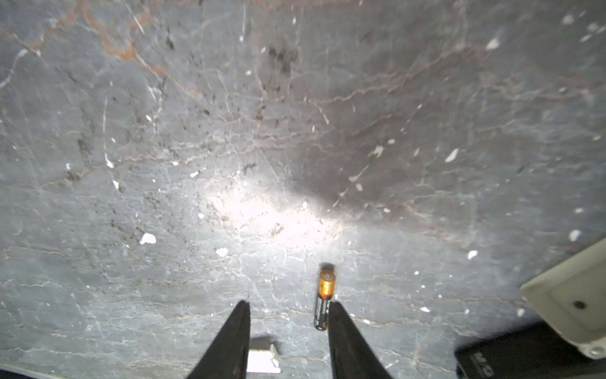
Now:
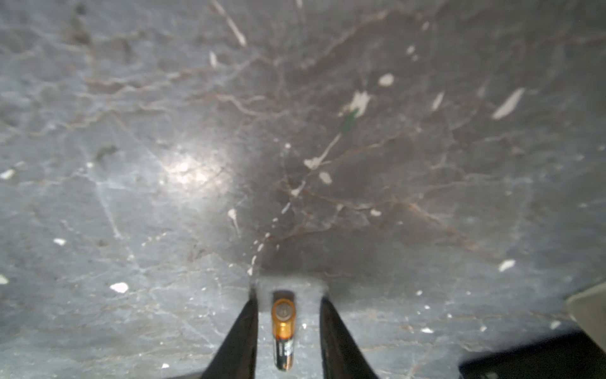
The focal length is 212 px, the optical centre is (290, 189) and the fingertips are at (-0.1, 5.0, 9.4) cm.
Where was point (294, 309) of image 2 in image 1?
[332, 277]
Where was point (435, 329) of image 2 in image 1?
[431, 308]
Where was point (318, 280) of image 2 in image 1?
[349, 256]
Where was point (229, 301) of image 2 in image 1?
[289, 269]
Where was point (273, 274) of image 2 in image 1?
[321, 250]
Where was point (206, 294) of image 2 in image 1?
[275, 262]
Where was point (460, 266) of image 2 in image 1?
[442, 253]
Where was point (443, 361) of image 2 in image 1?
[441, 345]
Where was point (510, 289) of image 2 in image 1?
[478, 274]
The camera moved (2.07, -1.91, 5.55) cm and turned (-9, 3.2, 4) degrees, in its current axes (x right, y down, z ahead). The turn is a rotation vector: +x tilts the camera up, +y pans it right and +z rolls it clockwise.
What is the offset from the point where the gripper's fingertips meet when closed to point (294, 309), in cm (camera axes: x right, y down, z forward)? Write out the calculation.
Same point in image 1: (332, 277)
Lens distortion: small
Corrected for the turn = (332, 277) rotated by (9, -3.2, -4) degrees = (323, 237)
Parallax in y = 237 − 309 = -72 px
Pixels from centre = 237 − 189 = 48 px
Depth = (focal length × move down − pixels from centre × move ahead) ÷ parallax = (212 × (-1.91) − 48 × 5.55) ÷ (-72) = (-404.92 − 266.4) ÷ (-72) = -671.32 ÷ (-72) = 9.3 cm
Right of the camera ≈ 0.2 cm
Down from the camera ≈ 4.9 cm
From the fingertips = (right, down, depth) − fingertips = (0.2, 4.9, 9.3) − (-0.1, 5.0, 9.4) = (0.3, -0.1, -0.1) cm
Is that point where the fingertips would close? yes
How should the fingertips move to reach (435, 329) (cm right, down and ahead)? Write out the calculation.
Same point in image 1: (431, 308)
Lens distortion: small
Corrected for the turn = (431, 308) rotated by (9, -3.2, -4) degrees = (412, 256)
Parallax in y = 256 − 329 = -73 px
Pixels from centre = 256 − 189 = 67 px
Depth = (focal length × move down − pixels from centre × move ahead) ÷ parallax = (212 × (-1.91) − 67 × 5.55) ÷ (-73) = (-404.92 − 371.85) ÷ (-73) = -776.77 ÷ (-73) = 10.6 cm
Right of the camera ≈ 7.3 cm
Down from the camera ≈ 6.5 cm
From the fingertips = (right, down, depth) − fingertips = (7.3, 6.5, 10.6) − (-0.1, 5.0, 9.4) = (7.4, 1.5, 1.2) cm
Is that point where the fingertips would close? no
